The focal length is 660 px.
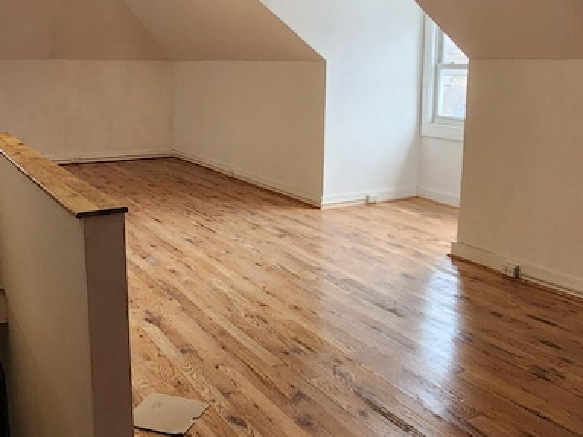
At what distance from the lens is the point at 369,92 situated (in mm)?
6014

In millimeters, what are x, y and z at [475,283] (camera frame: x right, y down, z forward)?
(1117, 394, 4036)

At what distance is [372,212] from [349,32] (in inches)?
63.1

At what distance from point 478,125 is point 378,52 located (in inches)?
76.3

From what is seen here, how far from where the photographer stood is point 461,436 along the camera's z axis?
242 cm

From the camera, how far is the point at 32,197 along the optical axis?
9.08ft

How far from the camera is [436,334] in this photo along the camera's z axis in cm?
330

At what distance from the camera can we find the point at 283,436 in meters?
2.42

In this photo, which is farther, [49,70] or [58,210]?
[49,70]

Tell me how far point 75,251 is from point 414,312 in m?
2.03

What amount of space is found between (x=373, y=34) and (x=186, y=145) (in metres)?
3.53

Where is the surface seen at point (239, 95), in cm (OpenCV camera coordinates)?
(-57, -135, 719)

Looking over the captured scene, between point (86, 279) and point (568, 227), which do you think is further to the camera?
point (568, 227)

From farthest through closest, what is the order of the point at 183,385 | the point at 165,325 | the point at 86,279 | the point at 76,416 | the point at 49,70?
the point at 49,70 → the point at 165,325 → the point at 183,385 → the point at 76,416 → the point at 86,279

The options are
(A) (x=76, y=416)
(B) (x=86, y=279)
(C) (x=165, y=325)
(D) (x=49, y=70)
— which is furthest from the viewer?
(D) (x=49, y=70)

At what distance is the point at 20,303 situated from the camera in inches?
140

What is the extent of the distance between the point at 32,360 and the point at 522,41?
3.18m

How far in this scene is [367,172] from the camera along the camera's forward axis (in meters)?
6.22

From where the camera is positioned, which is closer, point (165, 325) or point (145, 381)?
point (145, 381)

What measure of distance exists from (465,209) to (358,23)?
86.0 inches

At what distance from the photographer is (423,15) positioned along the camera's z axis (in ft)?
19.8

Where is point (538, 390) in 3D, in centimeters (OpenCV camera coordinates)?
(101, 70, 274)

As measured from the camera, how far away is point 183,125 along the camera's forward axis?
8642 millimetres
